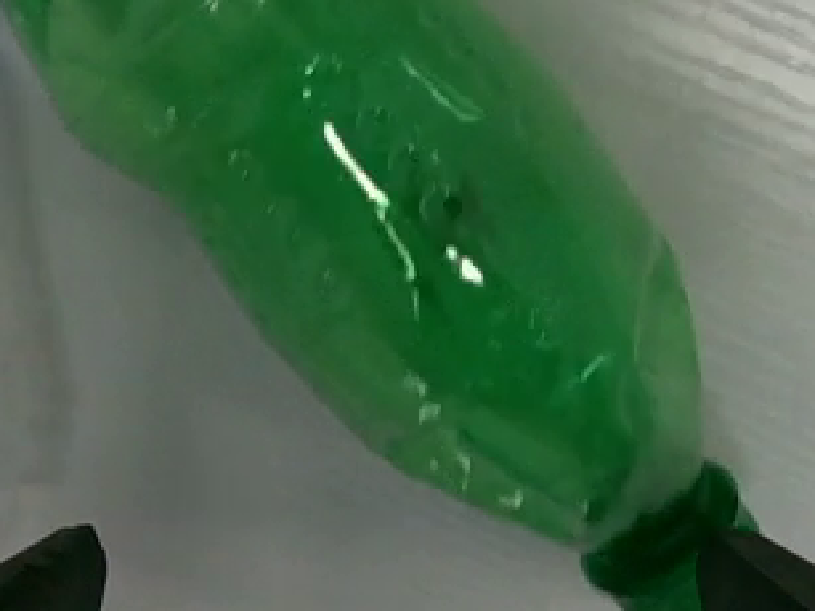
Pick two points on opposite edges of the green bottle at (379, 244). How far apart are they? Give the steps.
Real span ≈ 6.0 cm
Endpoints: (272, 343), (553, 84)
Span in the image = sqrt((553 - 272)^2 + (343 - 84)^2) = 382 px
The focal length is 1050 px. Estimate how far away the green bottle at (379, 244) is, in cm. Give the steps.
Depth = focal length * real span / span in the image = 1050 * 6.0 / 382 = 16.5 cm
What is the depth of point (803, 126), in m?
0.18
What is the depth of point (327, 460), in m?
0.22
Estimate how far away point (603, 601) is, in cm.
22.0
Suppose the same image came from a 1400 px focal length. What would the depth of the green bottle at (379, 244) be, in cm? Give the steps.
Depth = focal length * real span / span in the image = 1400 * 6.0 / 382 = 22.0 cm
